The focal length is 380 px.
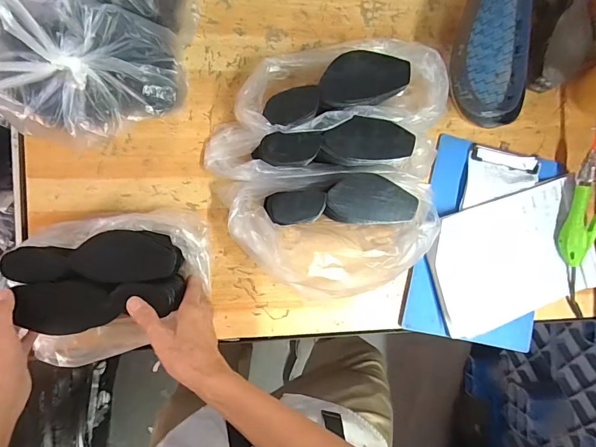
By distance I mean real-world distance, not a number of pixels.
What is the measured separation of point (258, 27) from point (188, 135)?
194mm

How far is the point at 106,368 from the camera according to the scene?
1112 millimetres

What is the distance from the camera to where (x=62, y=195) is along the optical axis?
52.1cm

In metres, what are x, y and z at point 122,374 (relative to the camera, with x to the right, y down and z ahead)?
(-0.642, 0.552, 1.346)

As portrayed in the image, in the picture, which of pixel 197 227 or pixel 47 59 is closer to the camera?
pixel 47 59

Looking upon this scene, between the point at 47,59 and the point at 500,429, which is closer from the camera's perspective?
the point at 47,59

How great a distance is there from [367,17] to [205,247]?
43.0 cm

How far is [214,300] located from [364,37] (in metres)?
0.461

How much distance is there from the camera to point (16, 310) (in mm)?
429

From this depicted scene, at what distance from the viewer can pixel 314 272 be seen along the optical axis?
0.502 m

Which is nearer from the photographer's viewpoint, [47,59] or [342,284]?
[47,59]

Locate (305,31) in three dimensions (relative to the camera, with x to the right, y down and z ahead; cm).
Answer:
(0.9, -29.1, 57.9)

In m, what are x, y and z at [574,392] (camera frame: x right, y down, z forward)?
(0.788, 0.486, 1.167)

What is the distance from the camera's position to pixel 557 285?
68.3 cm

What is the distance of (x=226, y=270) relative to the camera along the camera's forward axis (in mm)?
576

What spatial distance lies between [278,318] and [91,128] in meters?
0.373

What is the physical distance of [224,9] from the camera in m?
0.557

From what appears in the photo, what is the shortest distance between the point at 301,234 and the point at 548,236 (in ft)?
1.413

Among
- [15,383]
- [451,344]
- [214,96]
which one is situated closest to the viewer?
[15,383]

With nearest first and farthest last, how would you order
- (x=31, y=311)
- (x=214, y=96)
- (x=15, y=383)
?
(x=15, y=383) < (x=31, y=311) < (x=214, y=96)

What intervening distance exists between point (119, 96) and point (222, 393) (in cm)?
35.8

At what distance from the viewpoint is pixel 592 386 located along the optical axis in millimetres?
1100

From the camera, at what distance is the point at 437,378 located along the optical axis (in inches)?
54.88
